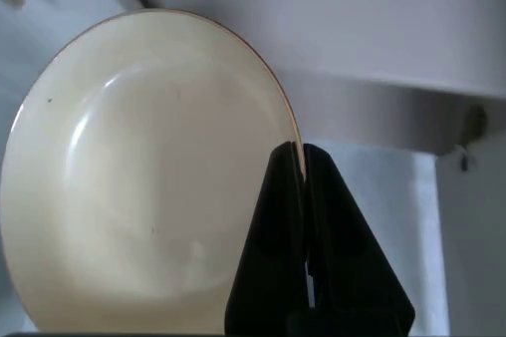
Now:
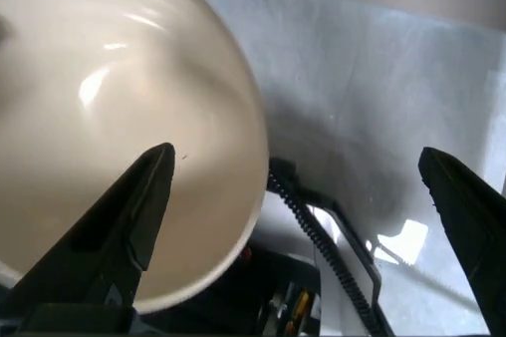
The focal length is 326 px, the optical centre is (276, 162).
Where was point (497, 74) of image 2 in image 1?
[415, 183]
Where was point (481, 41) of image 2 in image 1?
[395, 158]
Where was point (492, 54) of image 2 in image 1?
[406, 168]
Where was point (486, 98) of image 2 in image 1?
[410, 204]
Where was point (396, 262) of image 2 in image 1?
out of view
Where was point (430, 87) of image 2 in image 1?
[362, 199]
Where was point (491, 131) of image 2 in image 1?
[422, 233]
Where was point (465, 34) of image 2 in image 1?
[381, 153]
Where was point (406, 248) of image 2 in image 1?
out of view
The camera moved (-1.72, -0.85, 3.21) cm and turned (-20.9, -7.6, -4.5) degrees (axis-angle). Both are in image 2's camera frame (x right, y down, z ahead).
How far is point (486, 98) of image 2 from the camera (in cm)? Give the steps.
In image 1: (410, 204)
Lens distortion: small
With the camera's turn undone = (410, 204) rotated by (20.9, 7.6, 4.5) degrees = (467, 95)
Disparity in x = 467 − 486 = -19 px
Pixels from centre = 467 − 276 = 191 px
Depth = (focal length × move right − pixels from centre × move ahead) / disparity = (326 × (-1.72) − 191 × 3.21) / (-19) = (-560.72 − 613.11) / (-19) = -1173.83 / (-19) = 61.8 cm
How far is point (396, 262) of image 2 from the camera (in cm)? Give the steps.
In image 1: out of view, so can't triangulate
Depth ≈ 75.9 cm
